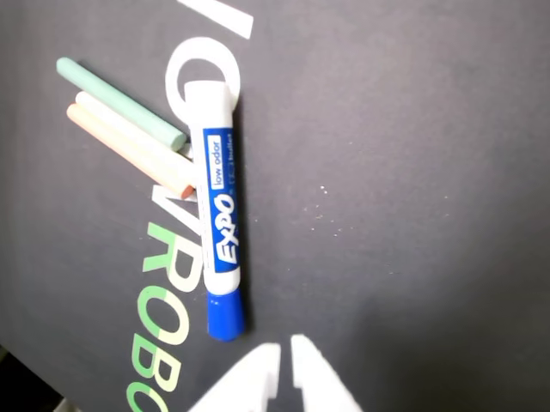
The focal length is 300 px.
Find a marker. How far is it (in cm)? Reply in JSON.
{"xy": [209, 100], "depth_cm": 11.6}
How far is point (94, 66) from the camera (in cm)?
15.2
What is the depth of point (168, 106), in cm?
14.2
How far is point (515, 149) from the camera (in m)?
0.097
